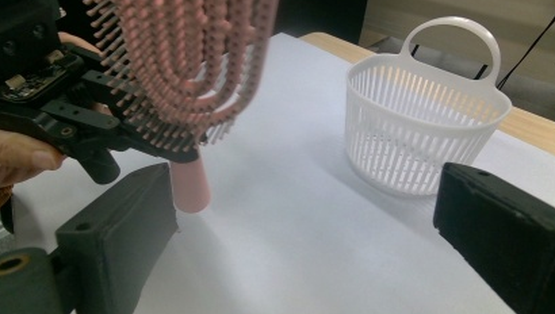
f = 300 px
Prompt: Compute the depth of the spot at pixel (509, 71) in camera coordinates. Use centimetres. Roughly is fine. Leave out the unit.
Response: 124

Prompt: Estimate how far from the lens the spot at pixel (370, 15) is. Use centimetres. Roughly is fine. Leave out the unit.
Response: 165

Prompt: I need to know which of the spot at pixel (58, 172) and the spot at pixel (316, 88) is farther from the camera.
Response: spot at pixel (316, 88)

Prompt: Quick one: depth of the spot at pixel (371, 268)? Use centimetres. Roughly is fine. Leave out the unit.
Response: 24

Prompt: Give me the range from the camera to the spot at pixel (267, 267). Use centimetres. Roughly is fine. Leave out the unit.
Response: 25

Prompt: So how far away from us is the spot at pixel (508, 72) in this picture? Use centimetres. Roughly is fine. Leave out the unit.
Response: 124

